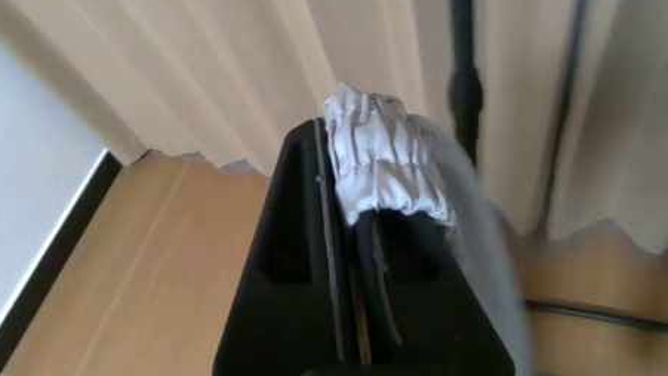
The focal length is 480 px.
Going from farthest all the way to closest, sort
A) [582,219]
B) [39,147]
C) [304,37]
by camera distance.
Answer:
[39,147] → [582,219] → [304,37]

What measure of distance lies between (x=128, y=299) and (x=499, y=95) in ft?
3.985

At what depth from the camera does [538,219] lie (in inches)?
45.63

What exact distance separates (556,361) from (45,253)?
148.8 cm

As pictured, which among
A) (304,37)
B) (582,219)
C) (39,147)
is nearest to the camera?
(304,37)

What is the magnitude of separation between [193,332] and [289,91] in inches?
29.46

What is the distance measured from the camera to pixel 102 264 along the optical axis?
1.557 metres

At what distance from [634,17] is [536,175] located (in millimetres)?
392

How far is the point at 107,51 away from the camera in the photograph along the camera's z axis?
1148mm

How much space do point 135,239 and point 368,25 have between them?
1131mm

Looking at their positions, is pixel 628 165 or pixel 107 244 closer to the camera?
pixel 628 165

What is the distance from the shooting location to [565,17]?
0.651 m

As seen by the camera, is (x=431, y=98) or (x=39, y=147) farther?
(x=39, y=147)

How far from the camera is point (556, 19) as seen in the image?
66.4 centimetres

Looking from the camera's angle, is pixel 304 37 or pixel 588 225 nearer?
pixel 304 37

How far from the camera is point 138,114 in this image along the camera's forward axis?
1.463m

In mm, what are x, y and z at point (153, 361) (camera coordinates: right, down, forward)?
(-510, 489, 1352)

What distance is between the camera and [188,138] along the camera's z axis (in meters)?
1.441

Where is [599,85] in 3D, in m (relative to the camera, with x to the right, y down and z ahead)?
(0.394, -0.155, 0.743)

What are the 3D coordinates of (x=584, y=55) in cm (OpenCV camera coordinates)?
(35.3, -18.9, 70.0)

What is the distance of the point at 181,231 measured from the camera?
152.3 centimetres

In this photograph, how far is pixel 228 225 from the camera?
148.0cm

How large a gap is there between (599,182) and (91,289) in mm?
1449
